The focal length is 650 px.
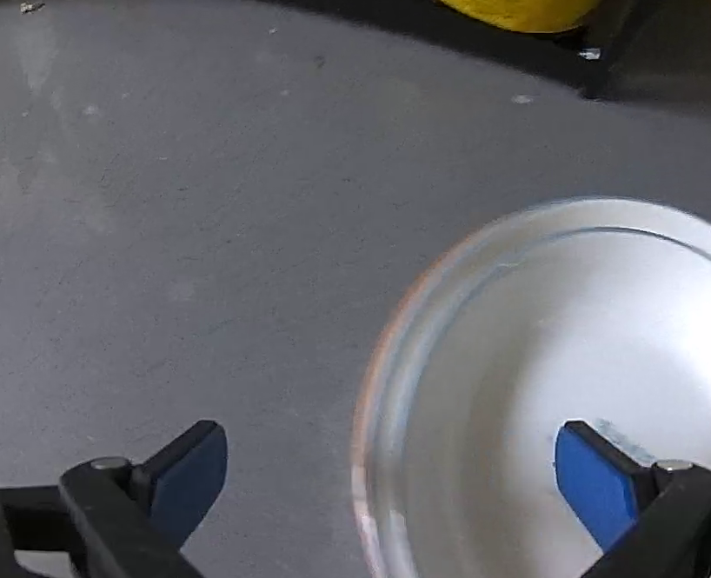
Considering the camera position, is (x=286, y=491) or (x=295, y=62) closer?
(x=286, y=491)

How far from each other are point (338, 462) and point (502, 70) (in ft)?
0.69

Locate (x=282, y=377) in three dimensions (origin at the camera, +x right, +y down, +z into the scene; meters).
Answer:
(-0.028, 0.033, 0.242)

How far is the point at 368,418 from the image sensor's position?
200 mm

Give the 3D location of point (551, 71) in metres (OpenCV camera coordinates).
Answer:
(0.100, -0.112, 0.309)

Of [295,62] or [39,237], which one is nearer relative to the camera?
[39,237]

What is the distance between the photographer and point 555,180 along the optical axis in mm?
293

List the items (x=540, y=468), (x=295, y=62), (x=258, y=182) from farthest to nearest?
1. (x=295, y=62)
2. (x=258, y=182)
3. (x=540, y=468)

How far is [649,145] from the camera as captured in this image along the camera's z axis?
311mm

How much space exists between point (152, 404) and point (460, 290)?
0.12 m

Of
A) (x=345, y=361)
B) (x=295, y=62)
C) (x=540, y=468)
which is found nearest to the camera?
(x=540, y=468)

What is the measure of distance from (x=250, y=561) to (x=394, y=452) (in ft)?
0.24

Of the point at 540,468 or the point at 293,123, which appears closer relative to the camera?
the point at 540,468

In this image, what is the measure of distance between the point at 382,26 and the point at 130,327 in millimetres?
193

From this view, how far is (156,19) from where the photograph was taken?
0.30 m

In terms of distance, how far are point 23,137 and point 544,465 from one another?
0.26m

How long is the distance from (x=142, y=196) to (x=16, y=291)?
6.7cm

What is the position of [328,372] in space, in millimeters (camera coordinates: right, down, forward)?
(-10, 32, 245)

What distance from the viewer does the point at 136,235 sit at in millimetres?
256

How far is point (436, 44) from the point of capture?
315 mm

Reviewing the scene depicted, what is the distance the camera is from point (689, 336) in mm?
252

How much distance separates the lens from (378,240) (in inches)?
10.58

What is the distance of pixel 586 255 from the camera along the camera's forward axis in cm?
24.5
